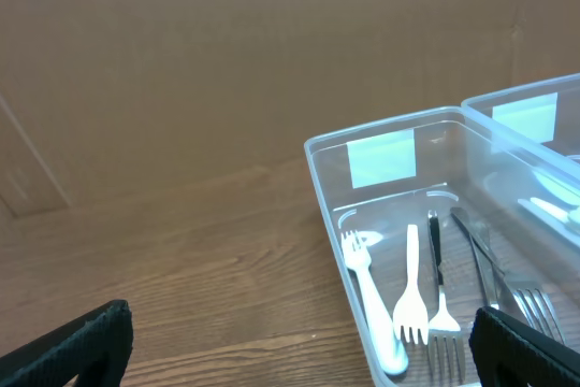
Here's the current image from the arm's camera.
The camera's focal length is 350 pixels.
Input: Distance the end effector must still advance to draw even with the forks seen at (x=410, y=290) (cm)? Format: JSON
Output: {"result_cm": 16.3}
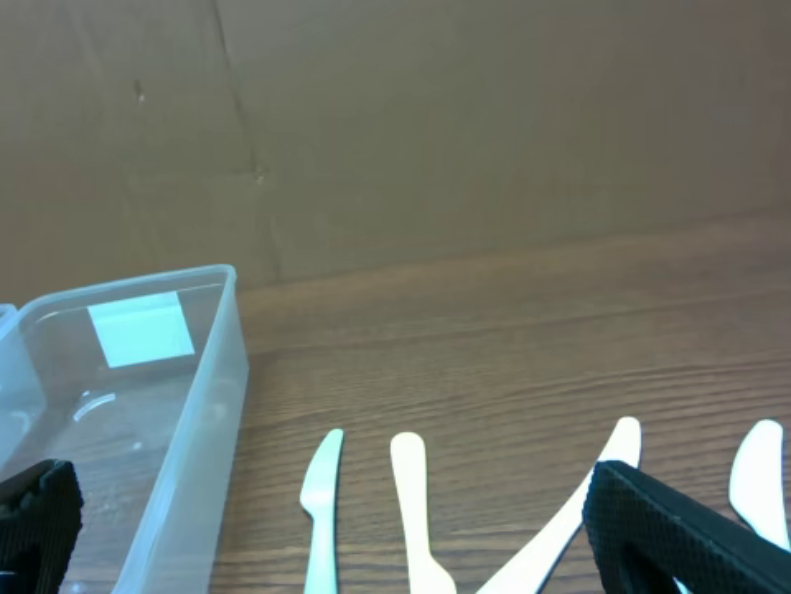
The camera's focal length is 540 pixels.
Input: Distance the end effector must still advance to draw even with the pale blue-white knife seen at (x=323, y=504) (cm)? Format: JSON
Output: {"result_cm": 17.5}
